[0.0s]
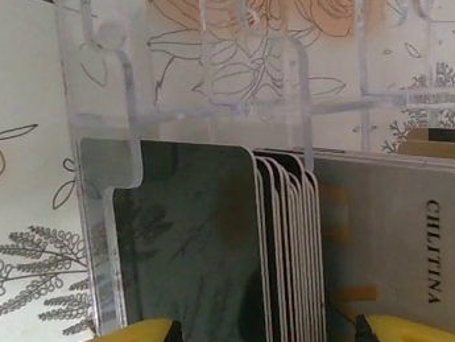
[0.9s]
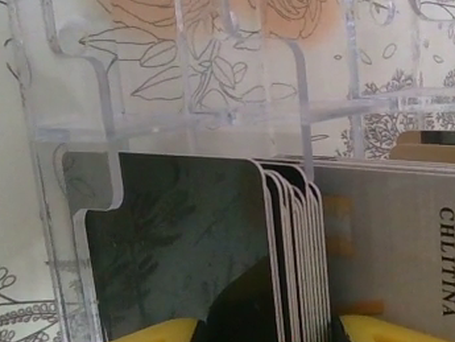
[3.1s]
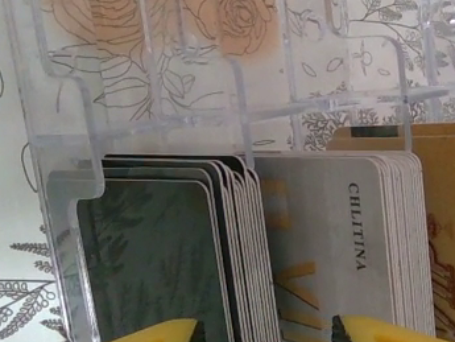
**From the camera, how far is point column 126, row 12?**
The depth is 5.8 in.

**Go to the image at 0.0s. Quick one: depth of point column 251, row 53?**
I'd say 5.6 in.

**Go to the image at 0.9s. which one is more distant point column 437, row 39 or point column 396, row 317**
Farther: point column 437, row 39

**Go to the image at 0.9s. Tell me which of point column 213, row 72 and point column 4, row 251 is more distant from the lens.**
The more distant is point column 213, row 72.

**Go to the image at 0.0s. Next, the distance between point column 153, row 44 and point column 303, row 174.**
I get 2.5 in.

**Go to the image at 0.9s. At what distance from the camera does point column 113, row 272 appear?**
That's 4.4 in.

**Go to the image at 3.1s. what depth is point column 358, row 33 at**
About 7.8 in from the camera.

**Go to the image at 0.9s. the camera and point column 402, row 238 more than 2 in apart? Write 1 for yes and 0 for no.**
1

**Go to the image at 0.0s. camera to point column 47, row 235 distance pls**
Looks like 4.9 in.

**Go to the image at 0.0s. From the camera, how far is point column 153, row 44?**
The depth is 5.1 in.

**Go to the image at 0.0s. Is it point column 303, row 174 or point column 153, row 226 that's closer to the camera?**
Point column 303, row 174, I think.

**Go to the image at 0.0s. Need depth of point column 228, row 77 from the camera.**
Its depth is about 5.5 in.

